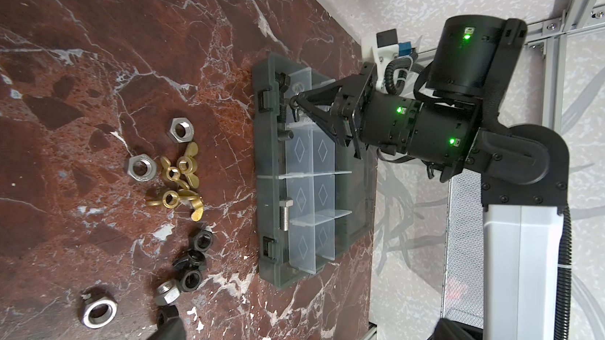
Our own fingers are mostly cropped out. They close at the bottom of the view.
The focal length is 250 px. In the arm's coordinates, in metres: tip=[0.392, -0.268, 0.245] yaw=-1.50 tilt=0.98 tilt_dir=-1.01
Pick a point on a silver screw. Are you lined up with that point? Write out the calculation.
Silver screw: at (288, 202)
Going straight down, the gripper lands at: (113, 242)
Gap right in the image ≈ 0.209 m
Gap up in the image ≈ 0.021 m
Image right, in the arm's axes = (cos(yaw), sin(yaw)) = (cos(-1.50), sin(-1.50)) = (0.071, -0.997)
Image up, in the arm's axes = (-sin(yaw), cos(yaw)) = (0.997, 0.071)
Move = gap right · image right + gap up · image up = 0.209 · (0.071, -0.997) + 0.021 · (0.997, 0.071) = (0.036, -0.207) m
New position = tip + move = (0.392, -0.268) + (0.036, -0.207) = (0.428, -0.475) m
Distance to move = √(0.036² + (-0.207)²) = 0.210 m
Lined up (within 0.02 m)? 0.210 ≥ 0.02, so no
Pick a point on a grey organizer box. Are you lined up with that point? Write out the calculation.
Grey organizer box: at (307, 170)
Going straight down, the gripper lands at: (113, 242)
Gap right in the image ≈ 0.223 m
Gap up in the image ≈ 0.066 m
Image right, in the arm's axes = (cos(yaw), sin(yaw)) = (cos(-1.50), sin(-1.50)) = (0.071, -0.997)
Image up, in the arm's axes = (-sin(yaw), cos(yaw)) = (0.997, 0.071)
Move = gap right · image right + gap up · image up = 0.223 · (0.071, -0.997) + 0.066 · (0.997, 0.071) = (0.082, -0.218) m
New position = tip + move = (0.392, -0.268) + (0.082, -0.218) = (0.474, -0.486) m
Distance to move = √(0.082² + (-0.218)²) = 0.233 m
Lined up (within 0.02 m)? 0.233 ≥ 0.02, so no
